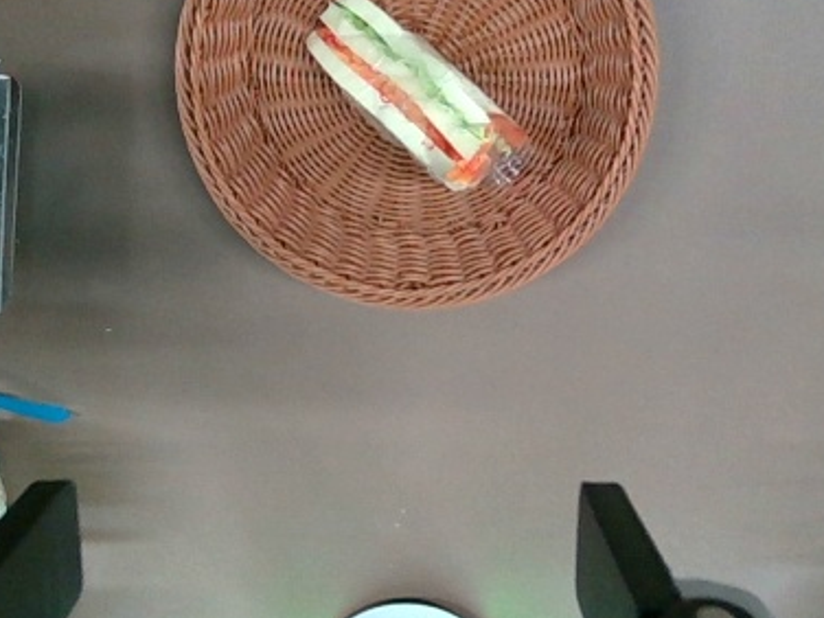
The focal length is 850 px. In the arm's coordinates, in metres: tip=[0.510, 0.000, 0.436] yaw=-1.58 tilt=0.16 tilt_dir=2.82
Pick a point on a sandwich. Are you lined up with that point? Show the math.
Sandwich: pixel (417, 90)
Spot straight below the gripper: (400, 136)
Offset right in the picture ≈ 0.009 m
Offset up in the picture ≈ 0.024 m
Picture right, in the arm's axes = (cos(yaw), sin(yaw)) = (cos(-1.58), sin(-1.58)) = (-0.009, -1.000)
Picture up, in the arm's axes = (-sin(yaw), cos(yaw)) = (1.000, -0.009)
Move = offset right × picture right + offset up × picture up = 0.009 × (-0.009, -1.000) + 0.024 × (1.000, -0.009) = (0.024, -0.009) m
New position = tip + move = (0.510, 0.000) + (0.024, -0.009) = (0.534, -0.009) m
Distance to move = √(0.024² + (-0.009)²) = 0.026 m
Lined up (within 0.02 m)? 0.026 ≥ 0.02, so no
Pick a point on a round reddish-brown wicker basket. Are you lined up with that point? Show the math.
Round reddish-brown wicker basket: pixel (568, 191)
Spot straight below the gripper: (400, 136)
Offset right in the picture ≈ 0.106 m
Offset up in the picture ≈ -0.052 m
Picture right, in the arm's axes = (cos(yaw), sin(yaw)) = (cos(-1.58), sin(-1.58)) = (-0.009, -1.000)
Picture up, in the arm's axes = (-sin(yaw), cos(yaw)) = (1.000, -0.009)
Move = offset right × picture right + offset up × picture up = 0.106 × (-0.009, -1.000) + (-0.052) × (1.000, -0.009) = (-0.053, -0.106) m
New position = tip + move = (0.510, 0.000) + (-0.053, -0.106) = (0.457, -0.106) m
Distance to move = √((-0.053)² + (-0.106)²) = 0.119 m
Lined up (within 0.02 m)? 0.119 ≥ 0.02, so no
